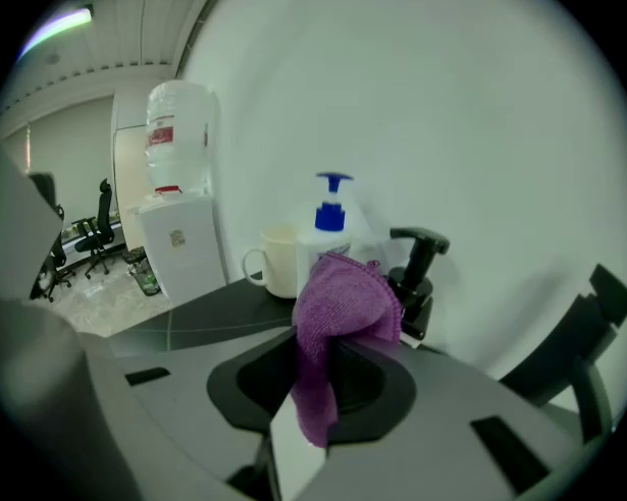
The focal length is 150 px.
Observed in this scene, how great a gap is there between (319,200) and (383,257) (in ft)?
0.39

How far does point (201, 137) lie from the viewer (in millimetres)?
470

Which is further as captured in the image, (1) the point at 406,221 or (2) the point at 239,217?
(2) the point at 239,217

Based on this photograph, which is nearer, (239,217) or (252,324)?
(252,324)

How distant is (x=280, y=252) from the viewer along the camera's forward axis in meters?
0.18

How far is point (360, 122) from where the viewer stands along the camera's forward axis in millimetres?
142

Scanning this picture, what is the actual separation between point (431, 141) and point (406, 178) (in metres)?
0.04

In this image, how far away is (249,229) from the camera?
1.299 ft

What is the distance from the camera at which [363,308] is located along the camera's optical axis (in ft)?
0.29

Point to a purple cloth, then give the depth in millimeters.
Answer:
(341, 309), 89 millimeters

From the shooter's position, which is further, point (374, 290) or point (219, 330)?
point (219, 330)

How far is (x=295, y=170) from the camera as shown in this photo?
23.0 centimetres

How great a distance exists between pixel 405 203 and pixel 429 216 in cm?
2.8

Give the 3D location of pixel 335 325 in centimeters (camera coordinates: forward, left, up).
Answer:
(8.8, -1.4, -4.6)

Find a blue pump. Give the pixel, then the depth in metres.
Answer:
(330, 216), 0.145 metres

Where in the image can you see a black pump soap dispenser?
[420, 279]

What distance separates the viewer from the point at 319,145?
0.19m

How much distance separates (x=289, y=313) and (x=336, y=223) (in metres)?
0.14

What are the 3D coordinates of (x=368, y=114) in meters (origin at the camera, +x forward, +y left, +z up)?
(0.132, -0.061, 0.150)

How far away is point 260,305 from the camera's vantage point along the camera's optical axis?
0.685 ft
